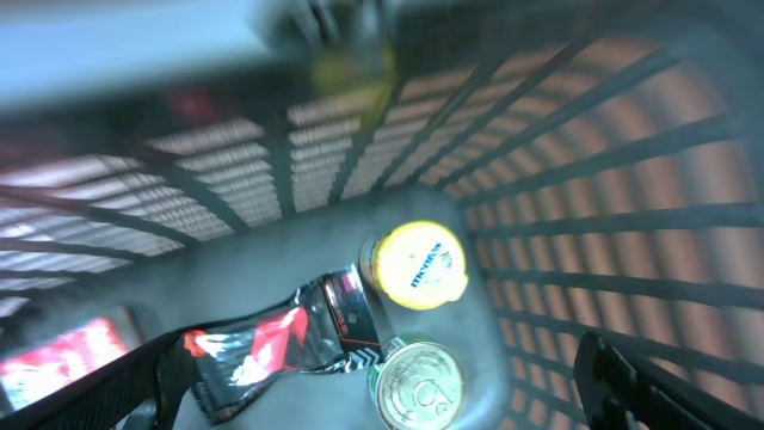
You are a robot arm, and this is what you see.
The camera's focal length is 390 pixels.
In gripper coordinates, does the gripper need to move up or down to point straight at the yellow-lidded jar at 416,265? You'd move down.
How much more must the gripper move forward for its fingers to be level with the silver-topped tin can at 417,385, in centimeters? I'd say 14.7 cm.
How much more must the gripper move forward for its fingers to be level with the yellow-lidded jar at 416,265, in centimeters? I'd say 13.2 cm.
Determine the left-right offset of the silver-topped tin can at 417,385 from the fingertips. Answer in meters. 0.028 m right, more or less.
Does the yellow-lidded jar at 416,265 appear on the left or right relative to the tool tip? Easy: right.
